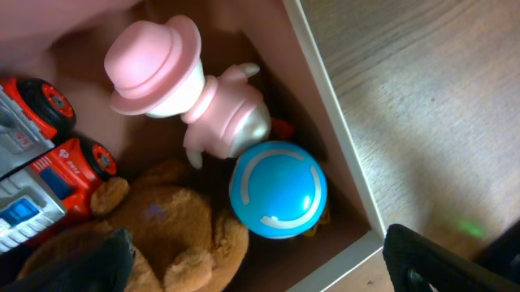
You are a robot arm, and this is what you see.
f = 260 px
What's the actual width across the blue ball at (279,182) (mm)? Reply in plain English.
The physical width of the blue ball at (279,182) comes out to 54 millimeters.
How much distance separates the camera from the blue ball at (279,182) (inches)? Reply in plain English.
The camera sees the blue ball at (279,182) at a depth of 5.5 inches.
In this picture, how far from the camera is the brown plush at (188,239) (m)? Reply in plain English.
The brown plush at (188,239) has a depth from the camera of 0.141 meters.
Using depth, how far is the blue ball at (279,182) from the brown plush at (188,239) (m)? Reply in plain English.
The blue ball at (279,182) and the brown plush at (188,239) are 0.057 meters apart.
